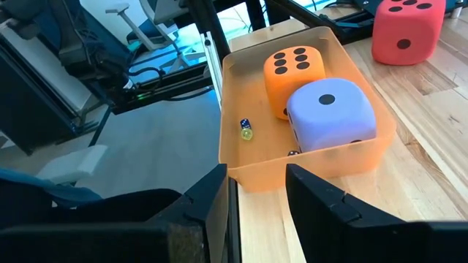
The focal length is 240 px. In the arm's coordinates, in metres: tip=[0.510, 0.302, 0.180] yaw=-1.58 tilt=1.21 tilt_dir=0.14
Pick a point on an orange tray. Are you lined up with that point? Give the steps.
Orange tray: pixel (313, 162)
Spot straight below the gripper: below the image
Gap right in the image ≈ 0.023 m
Gap up in the image ≈ 0.093 m
Image right, in the arm's axes = (cos(yaw), sin(yaw)) = (cos(-1.58), sin(-1.58)) = (-0.009, -1.000)
Image up, in the arm's axes = (-sin(yaw), cos(yaw)) = (1.000, -0.009)
Move = gap right * image right + gap up * image up = 0.023 * (-0.009, -1.000) + 0.093 * (1.000, -0.009) = (0.093, -0.024) m
Target = tip + move = (0.510, 0.302) + (0.093, -0.024) = (0.603, 0.278) m
Distance to move = sqrt(0.093^2 + (-0.024)^2) = 0.096 m
Lined up (within 0.02 m)? 0.096 >= 0.02, so no
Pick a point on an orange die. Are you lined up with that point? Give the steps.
Orange die: pixel (294, 69)
Spot straight below the gripper: below the image
Gap right in the image ≈ 0.034 m
Gap up in the image ≈ 0.214 m
Image right, in the arm's axes = (cos(yaw), sin(yaw)) = (cos(-1.58), sin(-1.58)) = (-0.009, -1.000)
Image up, in the arm's axes = (-sin(yaw), cos(yaw)) = (1.000, -0.009)
Move = gap right * image right + gap up * image up = 0.034 * (-0.009, -1.000) + 0.214 * (1.000, -0.009) = (0.214, -0.036) m
Target = tip + move = (0.510, 0.302) + (0.214, -0.036) = (0.724, 0.266) m
Distance to move = sqrt(0.214^2 + (-0.036)^2) = 0.217 m
Lined up (within 0.02 m)? 0.217 >= 0.02, so no
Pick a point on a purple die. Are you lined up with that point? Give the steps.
Purple die: pixel (330, 112)
Spot straight below the gripper: below the image
Gap right in the image ≈ 0.055 m
Gap up in the image ≈ 0.124 m
Image right, in the arm's axes = (cos(yaw), sin(yaw)) = (cos(-1.58), sin(-1.58)) = (-0.009, -1.000)
Image up, in the arm's axes = (-sin(yaw), cos(yaw)) = (1.000, -0.009)
Move = gap right * image right + gap up * image up = 0.055 * (-0.009, -1.000) + 0.124 * (1.000, -0.009) = (0.124, -0.056) m
Target = tip + move = (0.510, 0.302) + (0.124, -0.056) = (0.634, 0.246) m
Distance to move = sqrt(0.124^2 + (-0.056)^2) = 0.136 m
Lined up (within 0.02 m)? 0.136 >= 0.02, so no
